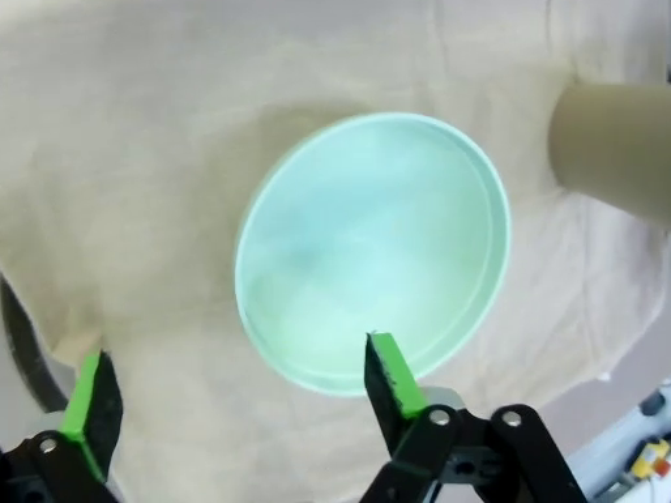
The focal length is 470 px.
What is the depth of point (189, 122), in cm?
19.4
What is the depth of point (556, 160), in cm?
23.6
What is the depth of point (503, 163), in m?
0.233
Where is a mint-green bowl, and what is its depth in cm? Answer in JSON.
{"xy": [375, 255], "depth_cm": 21.7}
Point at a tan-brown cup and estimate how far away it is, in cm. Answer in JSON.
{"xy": [629, 156], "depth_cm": 18.0}
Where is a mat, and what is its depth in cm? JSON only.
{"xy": [135, 72], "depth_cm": 18.1}
